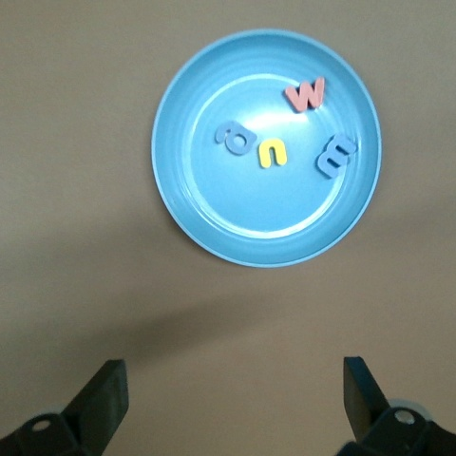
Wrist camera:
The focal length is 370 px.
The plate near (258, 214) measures 19.7 cm across.
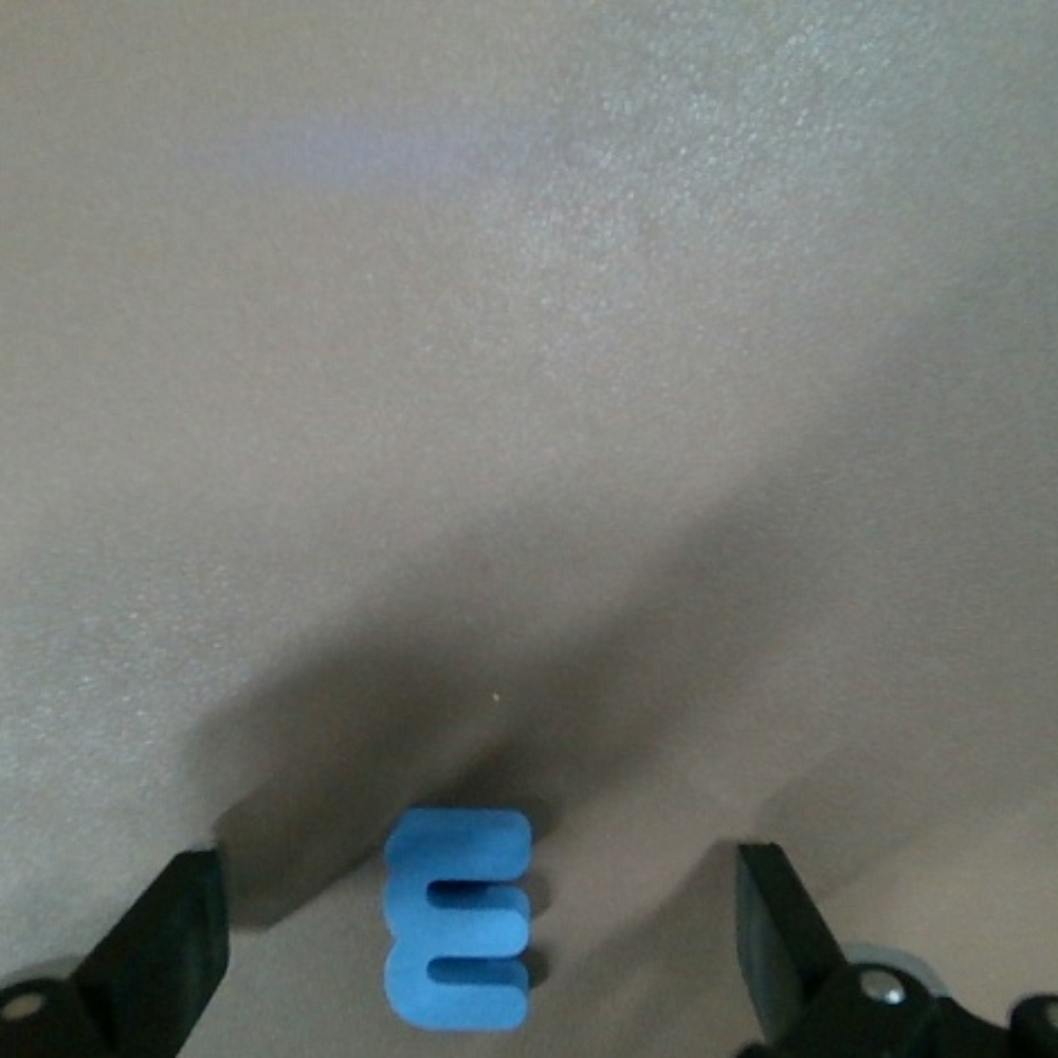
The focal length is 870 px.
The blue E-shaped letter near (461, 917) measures 2.4 cm across.
